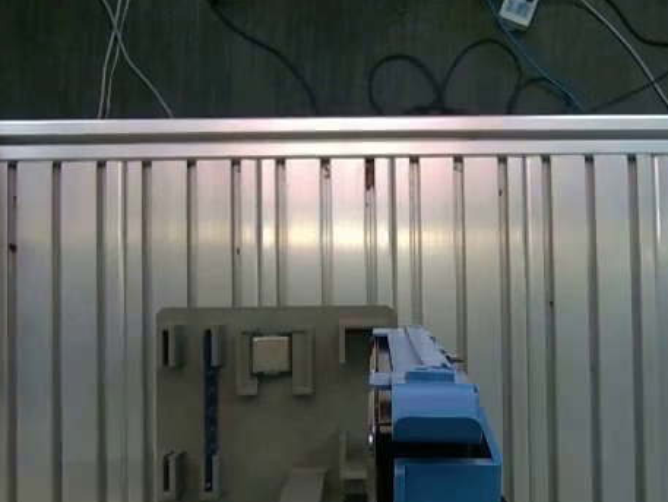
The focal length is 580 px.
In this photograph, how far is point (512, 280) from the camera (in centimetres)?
51.1

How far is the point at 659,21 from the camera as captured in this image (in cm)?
138.8

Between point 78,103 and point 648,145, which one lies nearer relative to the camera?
point 648,145

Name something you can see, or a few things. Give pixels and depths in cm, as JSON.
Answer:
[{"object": "grey fixture", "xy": [234, 452], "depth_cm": 50.1}, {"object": "slatted table", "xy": [620, 305], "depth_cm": 50.2}, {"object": "chip", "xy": [269, 354], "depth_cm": 49.9}]

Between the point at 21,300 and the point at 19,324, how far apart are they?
2.1 centimetres

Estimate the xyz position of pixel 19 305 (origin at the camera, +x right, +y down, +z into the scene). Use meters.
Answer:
(-0.278, 0.049, 0.534)

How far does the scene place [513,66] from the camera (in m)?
1.39

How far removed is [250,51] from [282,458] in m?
1.15

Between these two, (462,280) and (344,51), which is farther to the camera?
(344,51)

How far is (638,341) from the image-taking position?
50.0 cm

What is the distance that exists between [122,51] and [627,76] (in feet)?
3.98

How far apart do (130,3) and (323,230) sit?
1195 mm

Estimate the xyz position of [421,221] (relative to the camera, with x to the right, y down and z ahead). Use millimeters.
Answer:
(79, -26, 522)

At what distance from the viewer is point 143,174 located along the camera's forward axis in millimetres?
545

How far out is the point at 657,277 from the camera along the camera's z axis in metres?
0.50

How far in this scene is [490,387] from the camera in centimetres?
50.3

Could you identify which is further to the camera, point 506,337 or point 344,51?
point 344,51

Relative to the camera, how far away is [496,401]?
1.640 feet
